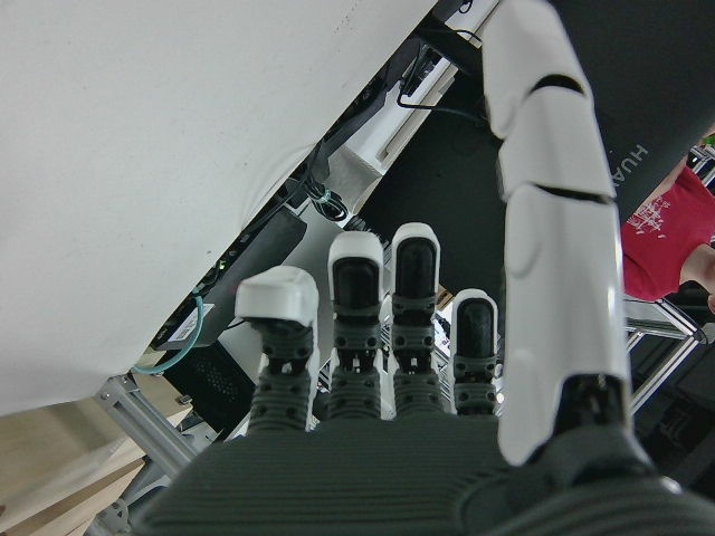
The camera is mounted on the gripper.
Question: Estimate the camera's range to the spot at pixel x=663, y=495. Tell me briefly.
Answer: The camera sees the spot at pixel x=663, y=495 at a depth of 6.8 cm.

Question: Estimate the camera's range to the spot at pixel x=180, y=325. Tell me briefly.
Answer: The camera sees the spot at pixel x=180, y=325 at a depth of 69.9 cm.

Question: Estimate the camera's range to the spot at pixel x=661, y=140. Tell me briefly.
Answer: The camera sees the spot at pixel x=661, y=140 at a depth of 67.9 cm.

Question: Estimate the camera's range to the spot at pixel x=637, y=478. Tell me briefly.
Answer: The camera sees the spot at pixel x=637, y=478 at a depth of 7.1 cm.

